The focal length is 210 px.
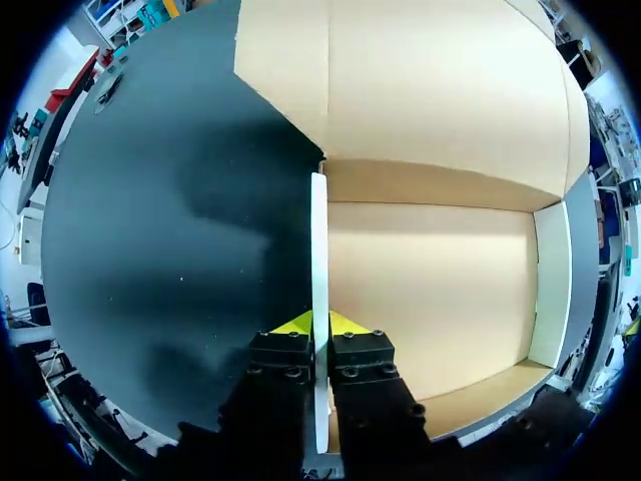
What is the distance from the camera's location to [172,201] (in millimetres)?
122

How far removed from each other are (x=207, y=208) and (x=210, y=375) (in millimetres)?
115

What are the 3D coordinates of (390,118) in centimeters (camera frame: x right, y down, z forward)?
(2.6, -4.4, 6.8)

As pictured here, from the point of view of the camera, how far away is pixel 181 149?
0.13 m

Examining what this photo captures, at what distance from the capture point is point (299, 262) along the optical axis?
0.391ft

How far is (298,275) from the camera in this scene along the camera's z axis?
4.65 inches

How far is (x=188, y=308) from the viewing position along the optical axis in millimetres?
113

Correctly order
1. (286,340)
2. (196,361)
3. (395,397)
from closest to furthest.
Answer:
(395,397) → (286,340) → (196,361)

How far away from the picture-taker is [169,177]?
124 mm

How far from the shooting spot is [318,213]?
86 mm

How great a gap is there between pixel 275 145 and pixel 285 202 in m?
0.04

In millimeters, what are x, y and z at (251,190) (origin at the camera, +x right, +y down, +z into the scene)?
(-43, -27, 124)

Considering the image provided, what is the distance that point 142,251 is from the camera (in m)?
0.12

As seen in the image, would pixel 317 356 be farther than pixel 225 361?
No

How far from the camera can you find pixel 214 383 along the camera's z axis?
10.7cm

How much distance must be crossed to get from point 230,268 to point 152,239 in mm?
71

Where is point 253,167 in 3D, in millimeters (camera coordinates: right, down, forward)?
(-44, -43, 126)

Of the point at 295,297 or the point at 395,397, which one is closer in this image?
the point at 395,397

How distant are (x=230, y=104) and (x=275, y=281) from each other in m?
0.14

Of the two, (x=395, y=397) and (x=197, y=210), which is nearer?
(x=395, y=397)

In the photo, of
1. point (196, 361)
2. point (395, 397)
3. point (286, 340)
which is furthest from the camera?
point (196, 361)

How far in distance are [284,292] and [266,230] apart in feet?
0.12

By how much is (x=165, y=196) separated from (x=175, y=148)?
0.04 metres
